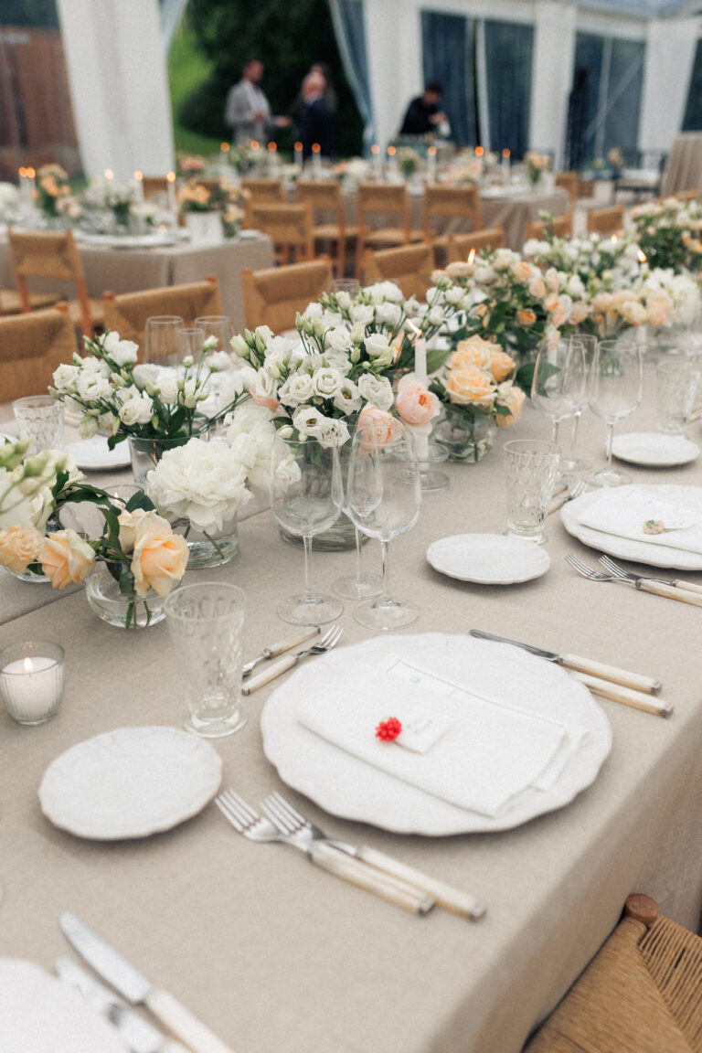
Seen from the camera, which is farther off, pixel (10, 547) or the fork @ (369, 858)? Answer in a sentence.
Comparing pixel (10, 547) with the fork @ (369, 858), the object at greater depth is pixel (10, 547).
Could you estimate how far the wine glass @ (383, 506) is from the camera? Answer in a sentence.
The scene depth at the wine glass @ (383, 506) is 127.2 centimetres.
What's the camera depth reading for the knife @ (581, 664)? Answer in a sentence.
From where the picture was taken, the knife @ (581, 664) is about 120.4 centimetres away.
